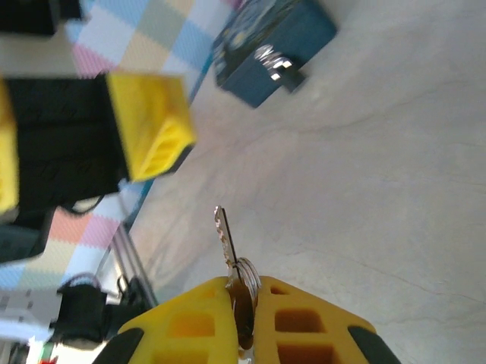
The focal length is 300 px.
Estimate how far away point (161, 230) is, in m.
0.590
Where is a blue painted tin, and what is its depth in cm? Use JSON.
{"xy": [273, 34], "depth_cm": 38.0}
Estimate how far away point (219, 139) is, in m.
0.537
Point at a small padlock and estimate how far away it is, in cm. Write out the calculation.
Position in the image: (275, 64)
Edge pixels: (259, 48), (298, 86)
Size in pixels = √((298 - 259)² + (86 - 48)²) = 54 px
Physical size ≈ 7.3 cm
Distance from the camera = focal length × physical size / size in pixels = 300 × 7.3 / 54 = 40.6 cm
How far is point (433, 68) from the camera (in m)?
0.279
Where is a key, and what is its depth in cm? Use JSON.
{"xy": [225, 236], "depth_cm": 8.6}
